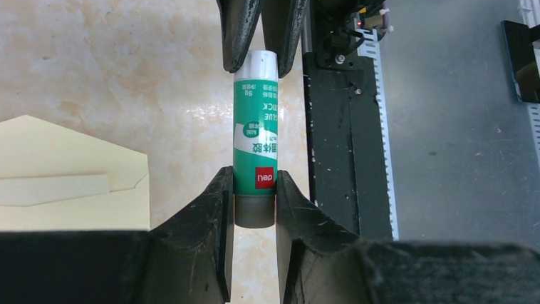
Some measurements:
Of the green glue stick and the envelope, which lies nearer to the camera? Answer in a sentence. Between the green glue stick and the envelope, the one more in the foreground is the green glue stick.
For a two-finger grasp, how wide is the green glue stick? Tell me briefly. For the green glue stick, the width is 1.8 cm.
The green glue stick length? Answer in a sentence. The longest measurement of the green glue stick is around 7.2 cm.
